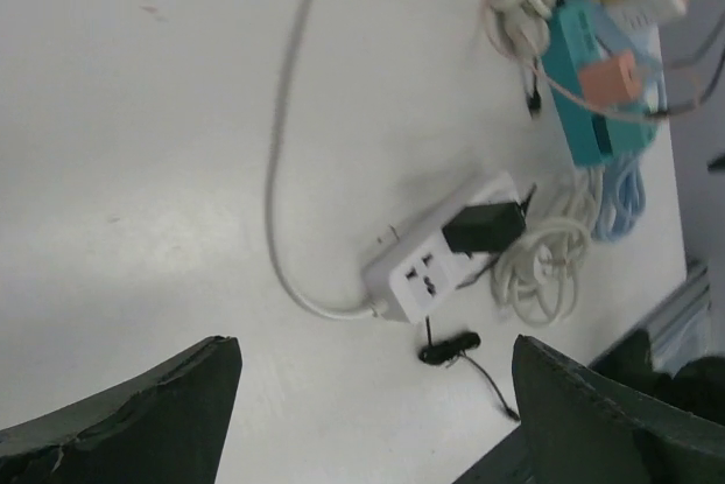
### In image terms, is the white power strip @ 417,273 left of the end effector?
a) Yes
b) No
b

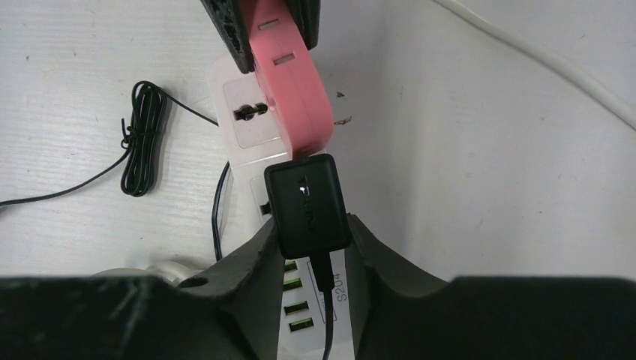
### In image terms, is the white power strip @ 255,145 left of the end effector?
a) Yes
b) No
a

